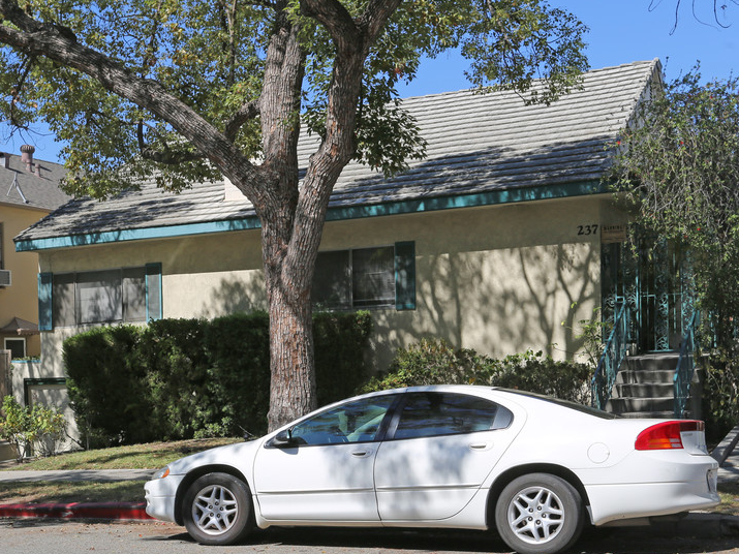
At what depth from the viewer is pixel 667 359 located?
14.9 metres

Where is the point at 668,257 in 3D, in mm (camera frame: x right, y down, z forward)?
(4588, -291, 15347)

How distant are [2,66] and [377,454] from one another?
42.6 ft

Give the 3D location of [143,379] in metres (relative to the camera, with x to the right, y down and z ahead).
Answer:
(-4.07, 1.85, 17.72)

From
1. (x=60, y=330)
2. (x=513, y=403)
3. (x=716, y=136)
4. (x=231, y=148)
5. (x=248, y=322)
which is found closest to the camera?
(x=513, y=403)

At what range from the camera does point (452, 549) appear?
8604 millimetres

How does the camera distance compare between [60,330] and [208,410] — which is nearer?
[208,410]

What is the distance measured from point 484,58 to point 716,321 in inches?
210

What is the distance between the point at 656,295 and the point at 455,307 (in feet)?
10.7

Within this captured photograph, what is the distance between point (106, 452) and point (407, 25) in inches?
343

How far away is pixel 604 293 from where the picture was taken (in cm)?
1555

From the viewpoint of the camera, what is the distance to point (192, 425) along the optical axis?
1740 centimetres

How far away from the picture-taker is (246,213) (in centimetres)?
1807

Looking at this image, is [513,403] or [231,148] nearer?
[513,403]

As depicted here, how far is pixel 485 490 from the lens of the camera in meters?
8.05

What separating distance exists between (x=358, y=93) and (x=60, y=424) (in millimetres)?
10266

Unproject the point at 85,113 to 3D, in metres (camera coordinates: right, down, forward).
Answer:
(-5.09, -2.93, 17.77)

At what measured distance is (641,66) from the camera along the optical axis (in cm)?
1897

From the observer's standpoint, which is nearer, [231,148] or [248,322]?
[231,148]

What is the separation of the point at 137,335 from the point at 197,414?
5.95 ft

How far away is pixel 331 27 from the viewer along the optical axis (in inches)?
437

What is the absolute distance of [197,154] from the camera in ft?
53.1

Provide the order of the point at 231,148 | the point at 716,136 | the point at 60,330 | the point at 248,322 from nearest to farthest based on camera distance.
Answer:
the point at 231,148, the point at 716,136, the point at 248,322, the point at 60,330
